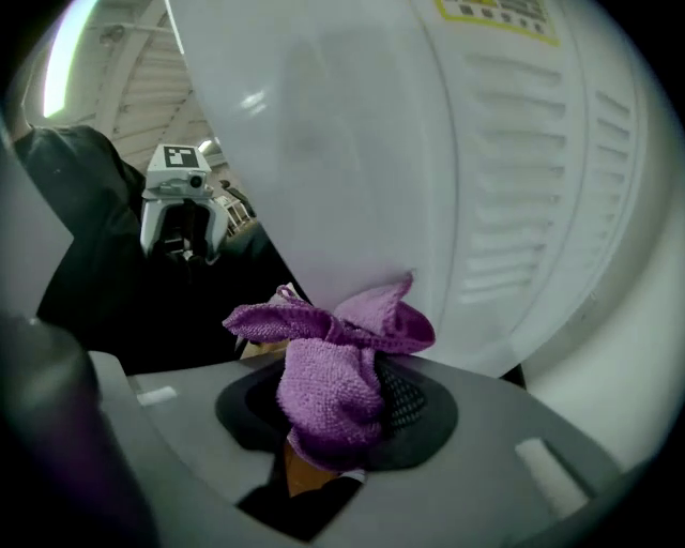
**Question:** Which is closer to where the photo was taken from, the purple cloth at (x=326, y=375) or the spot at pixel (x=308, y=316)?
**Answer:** the purple cloth at (x=326, y=375)

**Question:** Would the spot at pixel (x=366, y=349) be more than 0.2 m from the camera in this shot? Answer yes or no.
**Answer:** no

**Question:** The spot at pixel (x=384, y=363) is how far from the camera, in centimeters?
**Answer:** 7.6 cm

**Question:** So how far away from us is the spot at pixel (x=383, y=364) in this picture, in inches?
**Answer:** 2.9 in

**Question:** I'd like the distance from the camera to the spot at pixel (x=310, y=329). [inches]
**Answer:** 3.7 in

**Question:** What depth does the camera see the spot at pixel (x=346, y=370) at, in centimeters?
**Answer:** 6.5 cm

